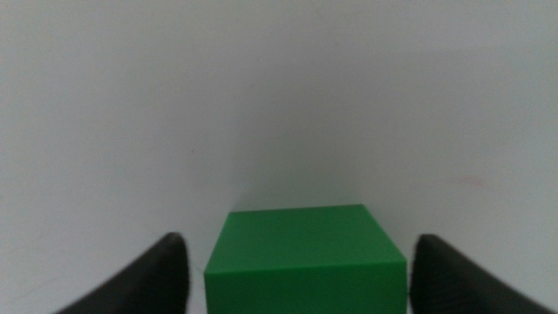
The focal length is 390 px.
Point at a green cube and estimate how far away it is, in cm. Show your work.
Position in the image: (309, 261)
Opposite edges: (210, 259), (404, 259)
Size in the image = 404 - 210 = 194 px
Physical size ≈ 5.4 cm
Depth = focal length * physical size / size in the image = 390 * 5.4 / 194 = 10.9 cm
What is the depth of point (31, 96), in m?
0.15
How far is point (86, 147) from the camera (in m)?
0.15
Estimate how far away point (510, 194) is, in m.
0.16
